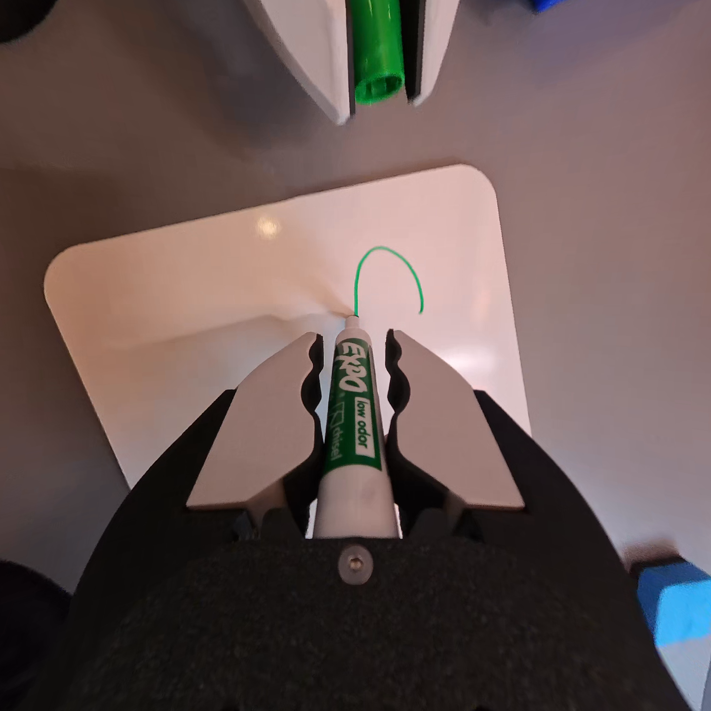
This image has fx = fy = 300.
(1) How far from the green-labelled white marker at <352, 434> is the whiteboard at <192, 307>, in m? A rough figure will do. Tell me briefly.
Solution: The distance is about 0.12 meters.
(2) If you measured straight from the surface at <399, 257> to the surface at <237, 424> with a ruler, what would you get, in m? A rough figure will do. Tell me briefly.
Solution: Approximately 0.12 meters.
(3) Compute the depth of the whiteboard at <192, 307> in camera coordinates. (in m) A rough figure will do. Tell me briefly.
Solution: Around 0.15 meters.
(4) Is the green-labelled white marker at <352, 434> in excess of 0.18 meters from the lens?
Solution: no
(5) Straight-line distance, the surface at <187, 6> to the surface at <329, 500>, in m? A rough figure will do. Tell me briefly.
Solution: Just about 0.21 meters.
